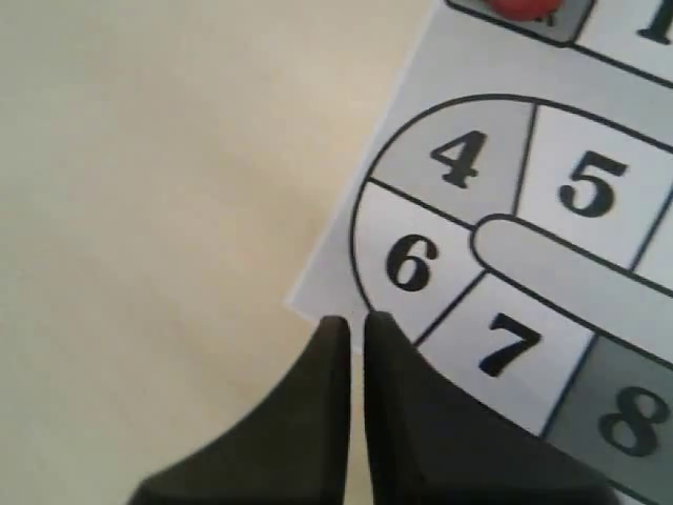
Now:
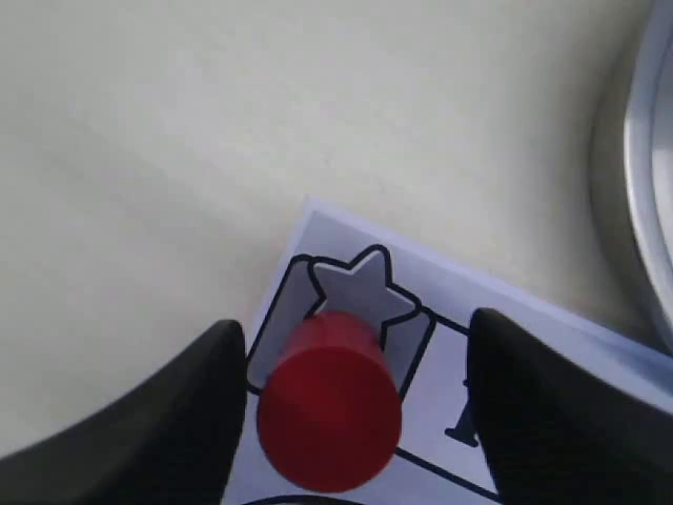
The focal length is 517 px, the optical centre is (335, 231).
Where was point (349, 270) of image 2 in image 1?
out of view
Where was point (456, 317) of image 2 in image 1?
out of view
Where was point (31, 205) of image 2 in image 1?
out of view
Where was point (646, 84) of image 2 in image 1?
out of view
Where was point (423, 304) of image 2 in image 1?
out of view
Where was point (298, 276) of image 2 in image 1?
out of view
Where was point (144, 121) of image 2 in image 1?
out of view
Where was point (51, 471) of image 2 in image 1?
on the gripper
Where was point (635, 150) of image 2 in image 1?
out of view
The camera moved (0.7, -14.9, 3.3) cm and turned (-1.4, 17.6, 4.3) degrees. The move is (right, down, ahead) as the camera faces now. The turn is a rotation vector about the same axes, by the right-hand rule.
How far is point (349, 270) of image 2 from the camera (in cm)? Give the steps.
In image 1: out of view, so can't triangulate
Estimated depth ~ 17.6 cm
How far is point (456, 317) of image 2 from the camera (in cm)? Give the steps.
In image 1: out of view, so can't triangulate
Estimated depth ~ 17.6 cm
